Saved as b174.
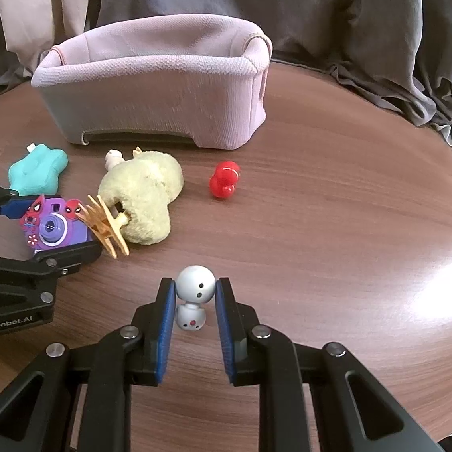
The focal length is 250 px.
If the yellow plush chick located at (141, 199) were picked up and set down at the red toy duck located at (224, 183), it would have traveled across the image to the right.
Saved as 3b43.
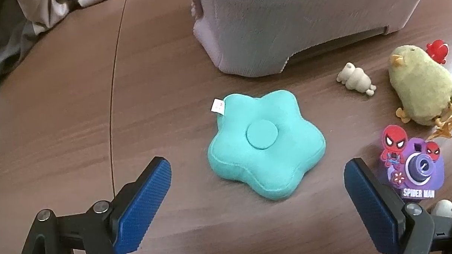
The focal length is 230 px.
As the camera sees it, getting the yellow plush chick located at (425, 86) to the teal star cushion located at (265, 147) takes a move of 11.9 cm left, 3.9 cm down and 0.4 cm forward.
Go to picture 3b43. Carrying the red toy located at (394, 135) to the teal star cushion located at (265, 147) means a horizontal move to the left in the frame.
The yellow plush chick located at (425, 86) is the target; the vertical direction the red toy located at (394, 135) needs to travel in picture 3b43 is up.
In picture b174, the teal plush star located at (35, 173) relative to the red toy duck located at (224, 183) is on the left.
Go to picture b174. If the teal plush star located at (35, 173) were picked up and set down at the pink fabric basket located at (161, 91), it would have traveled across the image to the right.
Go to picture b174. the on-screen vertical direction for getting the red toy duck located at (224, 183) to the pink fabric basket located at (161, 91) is up
